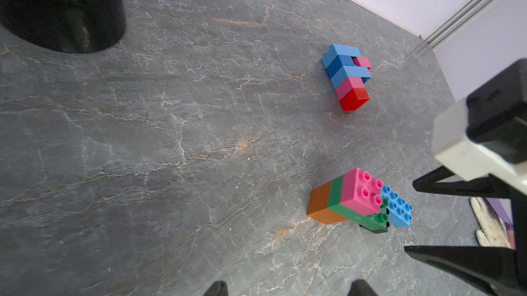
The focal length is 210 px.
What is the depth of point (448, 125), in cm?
11.3
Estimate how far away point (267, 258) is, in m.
0.21
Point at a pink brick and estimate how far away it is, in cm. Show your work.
Pixel: (361, 187)
Opposite edges: (342, 183), (382, 201)
Size in pixels = √((382 - 342)² + (201 - 183)²) = 44 px
True size ≈ 4.2 cm
Distance from the camera = focal length × true size / size in pixels = 210 × 4.2 / 44 = 20.0 cm
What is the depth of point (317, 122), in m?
0.31
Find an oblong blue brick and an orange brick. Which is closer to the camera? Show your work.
Oblong blue brick: pixel (346, 71), depth ≈ 33.0 cm
Orange brick: pixel (319, 212), depth ≈ 23.7 cm
Depths: 23.7 < 33.0
Closer: orange brick
